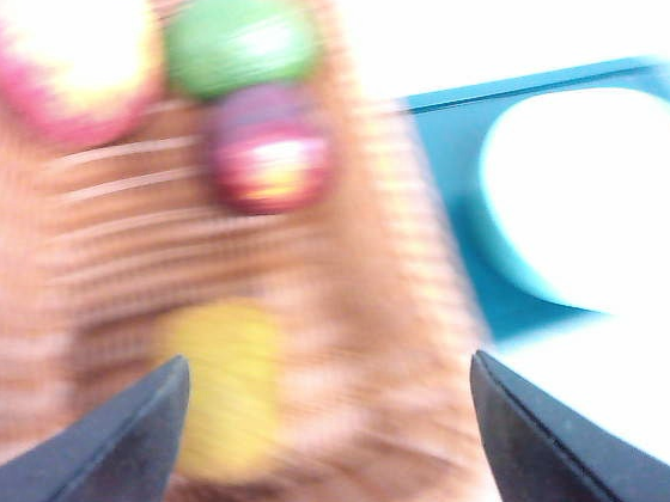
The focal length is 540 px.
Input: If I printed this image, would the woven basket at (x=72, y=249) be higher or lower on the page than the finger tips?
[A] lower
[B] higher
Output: B
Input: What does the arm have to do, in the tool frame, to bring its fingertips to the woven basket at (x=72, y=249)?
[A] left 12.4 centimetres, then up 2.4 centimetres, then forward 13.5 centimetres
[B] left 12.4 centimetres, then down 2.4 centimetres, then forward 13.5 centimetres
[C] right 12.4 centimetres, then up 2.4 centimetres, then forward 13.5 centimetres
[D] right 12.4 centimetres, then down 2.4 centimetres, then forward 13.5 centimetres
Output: B
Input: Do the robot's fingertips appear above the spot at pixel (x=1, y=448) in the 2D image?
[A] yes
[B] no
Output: A
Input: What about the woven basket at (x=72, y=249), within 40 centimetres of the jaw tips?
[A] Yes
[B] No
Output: A
